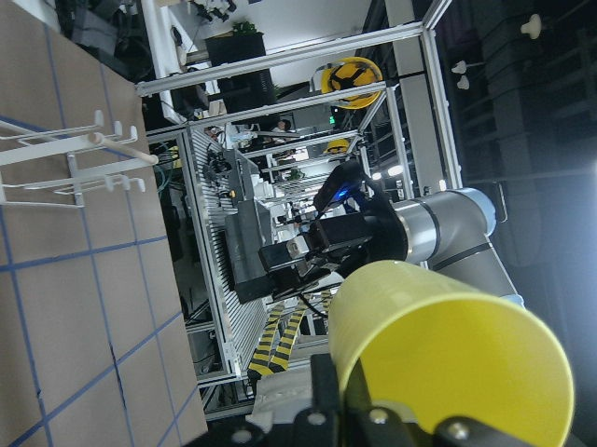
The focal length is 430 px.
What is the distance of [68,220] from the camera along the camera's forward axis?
83.2 centimetres

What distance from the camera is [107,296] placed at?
3.035 ft

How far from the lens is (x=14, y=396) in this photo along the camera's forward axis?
1.986 ft

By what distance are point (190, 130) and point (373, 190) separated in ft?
5.381

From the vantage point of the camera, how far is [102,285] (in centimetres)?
91.2

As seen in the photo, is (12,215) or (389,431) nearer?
(389,431)

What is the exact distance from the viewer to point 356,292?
0.174 metres

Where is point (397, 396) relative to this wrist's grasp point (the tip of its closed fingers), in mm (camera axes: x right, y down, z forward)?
(30, 19, 32)

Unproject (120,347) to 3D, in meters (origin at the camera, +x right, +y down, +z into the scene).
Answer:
(-0.390, 0.266, 0.935)

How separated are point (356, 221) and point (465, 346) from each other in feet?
0.757

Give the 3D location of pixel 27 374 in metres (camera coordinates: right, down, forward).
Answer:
(-0.406, 0.223, 0.639)

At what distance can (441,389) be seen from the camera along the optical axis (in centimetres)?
18.5

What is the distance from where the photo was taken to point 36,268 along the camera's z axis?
71.2 cm

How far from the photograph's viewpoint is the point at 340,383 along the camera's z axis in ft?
0.431

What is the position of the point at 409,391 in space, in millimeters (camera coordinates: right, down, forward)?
(48, 73, 190)

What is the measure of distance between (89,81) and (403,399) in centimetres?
108.7

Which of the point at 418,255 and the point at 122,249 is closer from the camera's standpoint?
the point at 418,255

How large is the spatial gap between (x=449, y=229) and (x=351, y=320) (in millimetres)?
394

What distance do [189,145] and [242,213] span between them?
16.33 inches

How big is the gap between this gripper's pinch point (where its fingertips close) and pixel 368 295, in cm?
3.4

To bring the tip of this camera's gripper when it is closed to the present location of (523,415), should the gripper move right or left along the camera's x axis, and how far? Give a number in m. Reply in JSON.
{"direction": "right", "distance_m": 0.067}

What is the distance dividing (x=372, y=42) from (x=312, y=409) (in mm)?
1358

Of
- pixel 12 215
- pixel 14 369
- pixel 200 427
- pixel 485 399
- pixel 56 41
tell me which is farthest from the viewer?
pixel 200 427

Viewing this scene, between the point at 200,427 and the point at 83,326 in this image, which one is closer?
the point at 83,326

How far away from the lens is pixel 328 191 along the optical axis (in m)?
0.501

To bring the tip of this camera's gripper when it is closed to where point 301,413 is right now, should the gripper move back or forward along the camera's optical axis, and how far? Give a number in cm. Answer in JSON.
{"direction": "back", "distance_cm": 4.5}

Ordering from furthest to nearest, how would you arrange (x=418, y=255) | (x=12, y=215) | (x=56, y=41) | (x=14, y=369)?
(x=56, y=41) > (x=12, y=215) > (x=14, y=369) > (x=418, y=255)
